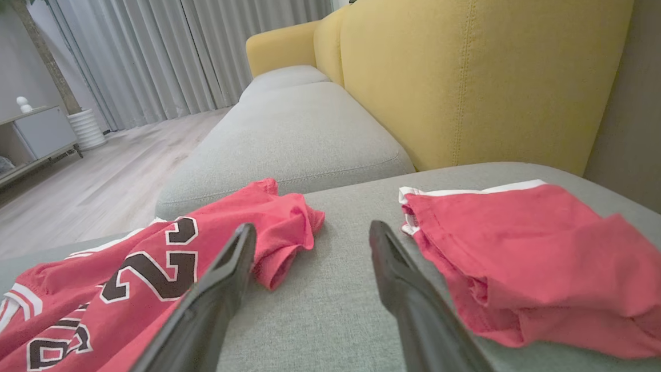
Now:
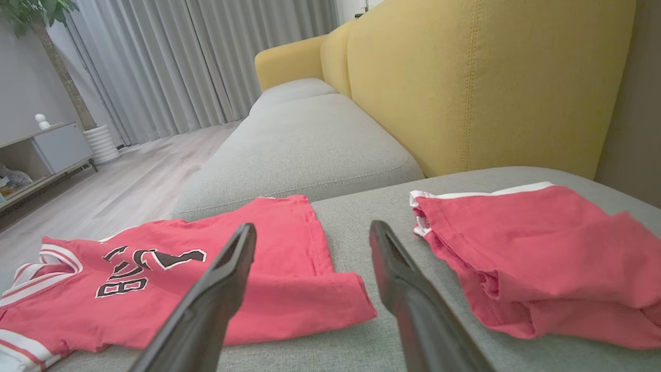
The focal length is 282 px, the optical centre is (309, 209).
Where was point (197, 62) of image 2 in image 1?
[186, 45]
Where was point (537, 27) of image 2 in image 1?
[534, 19]
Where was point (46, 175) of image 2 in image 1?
[29, 161]
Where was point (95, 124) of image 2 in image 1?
[79, 108]
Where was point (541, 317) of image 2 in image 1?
[530, 324]
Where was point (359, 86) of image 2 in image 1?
[351, 74]
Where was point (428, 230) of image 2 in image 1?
[417, 229]
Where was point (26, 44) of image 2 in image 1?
[6, 22]
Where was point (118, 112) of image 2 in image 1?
[104, 96]
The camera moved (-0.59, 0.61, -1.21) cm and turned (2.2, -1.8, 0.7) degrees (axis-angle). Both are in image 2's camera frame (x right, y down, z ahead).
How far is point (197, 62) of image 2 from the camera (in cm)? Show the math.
Same point in image 1: (186, 45)
Lens distortion: small
With the camera's turn undone = (186, 45) rotated by (-2.2, 1.8, -0.7) degrees = (197, 63)
Parallax in y = 63 - 62 = 1 px, too small to triangulate
Estimated depth ~ 324.2 cm
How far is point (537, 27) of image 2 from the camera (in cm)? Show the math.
Same point in image 1: (534, 19)
Lens distortion: too large to triangulate
Estimated depth ~ 40.9 cm
